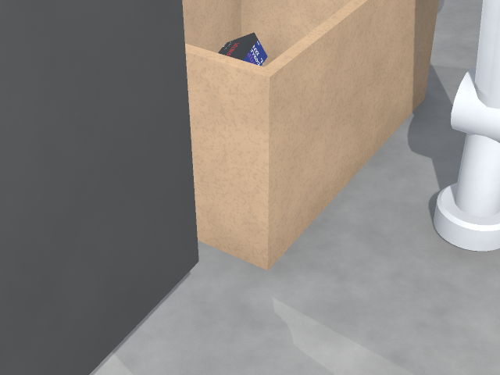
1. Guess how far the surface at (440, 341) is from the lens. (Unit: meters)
0.707
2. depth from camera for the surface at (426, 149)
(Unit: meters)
0.953
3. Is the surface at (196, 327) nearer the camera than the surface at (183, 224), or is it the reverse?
surface at (183, 224)
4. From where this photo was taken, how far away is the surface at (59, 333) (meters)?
0.458
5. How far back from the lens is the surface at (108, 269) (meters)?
0.481
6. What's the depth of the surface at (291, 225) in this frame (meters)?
0.798
